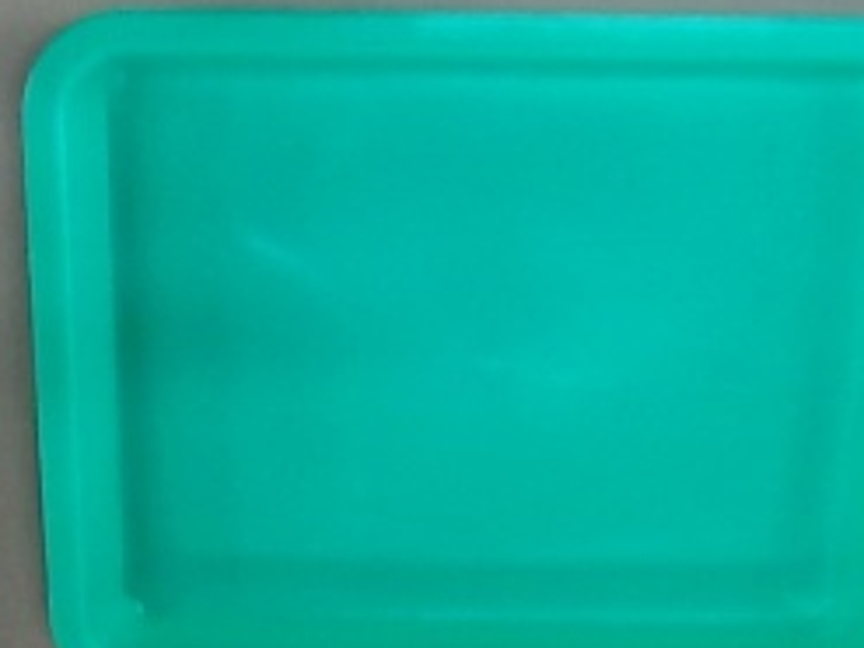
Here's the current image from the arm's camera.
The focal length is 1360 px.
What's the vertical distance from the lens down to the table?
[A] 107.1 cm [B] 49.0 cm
B
